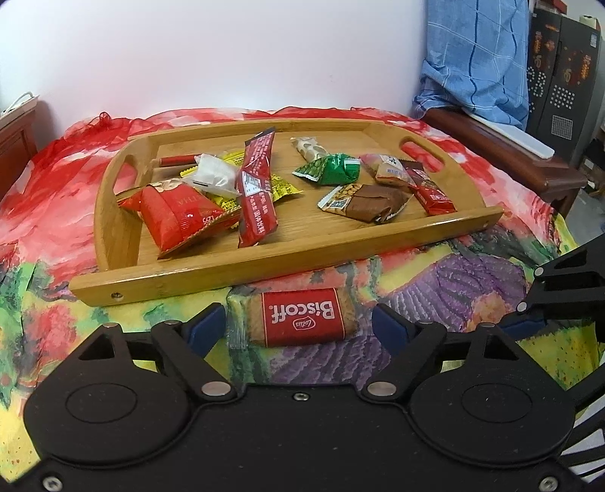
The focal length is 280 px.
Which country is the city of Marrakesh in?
Marrakesh is in Morocco.

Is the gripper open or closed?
Open

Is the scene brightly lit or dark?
Brightly lit

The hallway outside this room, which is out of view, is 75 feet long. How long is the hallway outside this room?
The hallway is 75 feet long.

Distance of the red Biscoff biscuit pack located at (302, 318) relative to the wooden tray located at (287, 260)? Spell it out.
Four centimetres

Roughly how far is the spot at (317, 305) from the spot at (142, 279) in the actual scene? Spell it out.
Eleven centimetres

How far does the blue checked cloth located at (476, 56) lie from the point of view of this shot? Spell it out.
Fifty-five centimetres

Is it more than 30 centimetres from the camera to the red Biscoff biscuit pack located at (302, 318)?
No

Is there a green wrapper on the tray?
Yes, there is.

